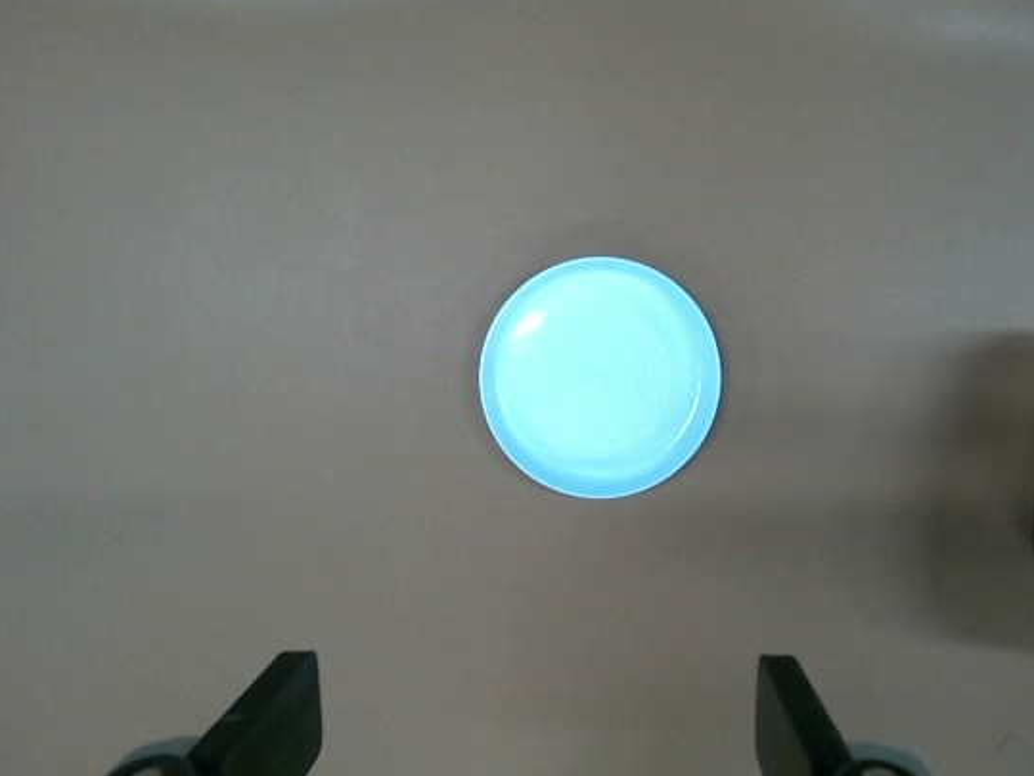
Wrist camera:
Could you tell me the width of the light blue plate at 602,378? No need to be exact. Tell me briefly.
Somewhere near 187 mm.

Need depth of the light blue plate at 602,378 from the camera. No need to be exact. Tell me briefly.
I'd estimate 585 mm.

